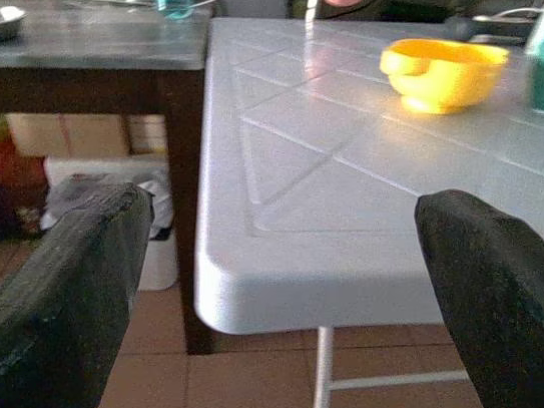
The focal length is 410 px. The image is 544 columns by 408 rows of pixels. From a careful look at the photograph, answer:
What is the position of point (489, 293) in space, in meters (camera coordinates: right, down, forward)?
(0.038, 0.016, 0.073)

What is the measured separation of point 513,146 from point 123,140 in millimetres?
1013

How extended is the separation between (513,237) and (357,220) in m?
0.143

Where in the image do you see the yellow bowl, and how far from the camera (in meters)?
(443, 72), 0.335 meters

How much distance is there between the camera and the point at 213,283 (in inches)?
7.79

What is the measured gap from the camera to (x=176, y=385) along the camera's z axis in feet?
2.954

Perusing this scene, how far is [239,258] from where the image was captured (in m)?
0.196

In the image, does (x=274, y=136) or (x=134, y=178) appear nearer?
(x=274, y=136)

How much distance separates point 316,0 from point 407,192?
671 millimetres

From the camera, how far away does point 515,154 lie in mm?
290

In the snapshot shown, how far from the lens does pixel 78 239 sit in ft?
0.231

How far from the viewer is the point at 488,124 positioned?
1.091 feet

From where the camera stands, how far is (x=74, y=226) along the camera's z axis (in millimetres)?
74

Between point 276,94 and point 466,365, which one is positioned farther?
point 276,94

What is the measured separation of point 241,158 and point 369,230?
0.345 ft

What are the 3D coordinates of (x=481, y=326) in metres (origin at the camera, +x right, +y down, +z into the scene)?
(0.038, 0.022, 0.076)

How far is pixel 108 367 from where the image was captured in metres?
0.078

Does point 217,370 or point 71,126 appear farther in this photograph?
point 71,126
